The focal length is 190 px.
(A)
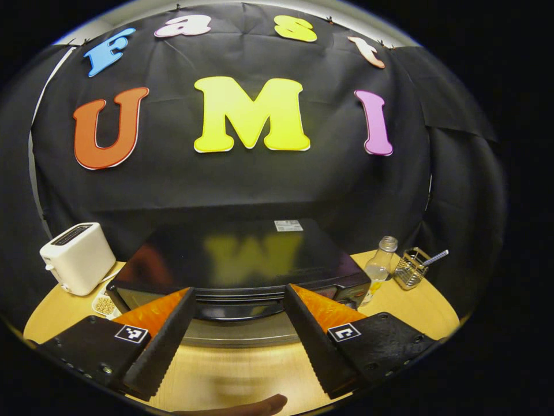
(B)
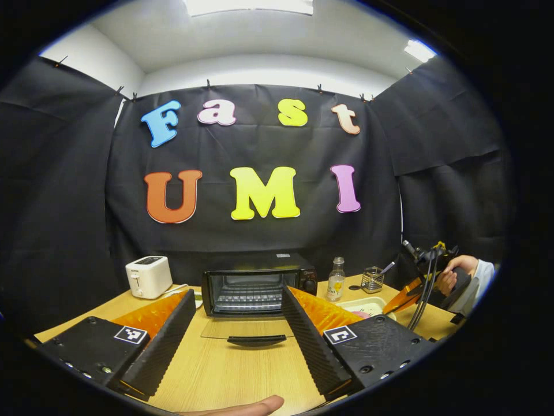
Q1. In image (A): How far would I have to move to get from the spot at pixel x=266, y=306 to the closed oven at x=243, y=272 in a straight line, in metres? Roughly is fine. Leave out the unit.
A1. 0.05

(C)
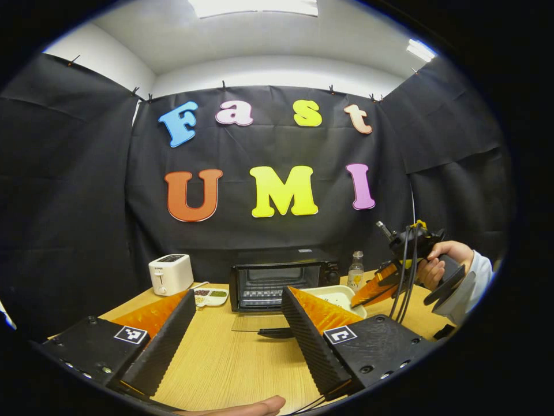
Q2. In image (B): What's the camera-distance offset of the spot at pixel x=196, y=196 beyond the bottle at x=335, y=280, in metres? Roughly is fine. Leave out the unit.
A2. 0.26

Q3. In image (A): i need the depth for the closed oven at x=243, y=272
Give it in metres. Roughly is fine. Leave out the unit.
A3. 0.19

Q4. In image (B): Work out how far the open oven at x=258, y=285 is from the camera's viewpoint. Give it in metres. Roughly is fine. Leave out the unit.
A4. 0.62

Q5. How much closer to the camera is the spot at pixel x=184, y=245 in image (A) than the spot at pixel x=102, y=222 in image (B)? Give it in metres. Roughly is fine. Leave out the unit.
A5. 0.35

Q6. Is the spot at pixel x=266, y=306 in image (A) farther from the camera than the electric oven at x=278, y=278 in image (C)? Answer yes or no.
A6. no

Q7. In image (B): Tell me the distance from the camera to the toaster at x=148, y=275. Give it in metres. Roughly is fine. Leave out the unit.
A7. 0.49

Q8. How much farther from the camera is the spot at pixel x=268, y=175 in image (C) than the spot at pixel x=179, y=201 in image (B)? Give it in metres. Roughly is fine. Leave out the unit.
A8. 0.13

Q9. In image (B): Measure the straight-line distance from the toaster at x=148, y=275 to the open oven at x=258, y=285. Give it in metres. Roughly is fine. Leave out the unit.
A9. 0.40

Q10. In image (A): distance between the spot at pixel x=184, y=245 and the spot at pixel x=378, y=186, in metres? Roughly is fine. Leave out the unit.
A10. 0.64

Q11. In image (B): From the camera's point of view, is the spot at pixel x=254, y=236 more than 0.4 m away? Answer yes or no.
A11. yes

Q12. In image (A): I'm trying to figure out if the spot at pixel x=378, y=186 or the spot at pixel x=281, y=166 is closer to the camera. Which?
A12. spot at pixel x=281, y=166

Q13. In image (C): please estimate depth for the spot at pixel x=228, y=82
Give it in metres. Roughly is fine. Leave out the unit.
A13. 1.00

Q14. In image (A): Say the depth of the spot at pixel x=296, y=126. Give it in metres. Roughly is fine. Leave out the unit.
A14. 0.48

